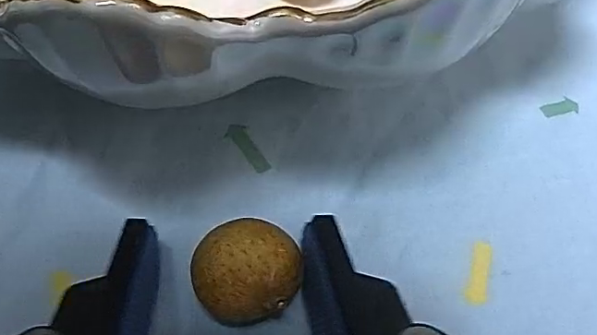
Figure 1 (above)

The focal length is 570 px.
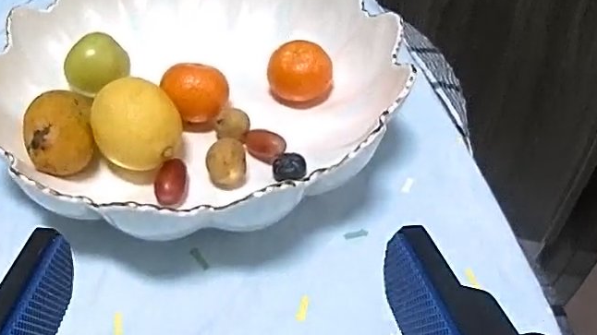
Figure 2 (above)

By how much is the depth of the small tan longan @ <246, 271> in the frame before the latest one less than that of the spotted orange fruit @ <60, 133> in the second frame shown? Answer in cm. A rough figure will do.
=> 22 centimetres
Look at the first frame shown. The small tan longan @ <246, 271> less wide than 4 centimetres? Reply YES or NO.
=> YES
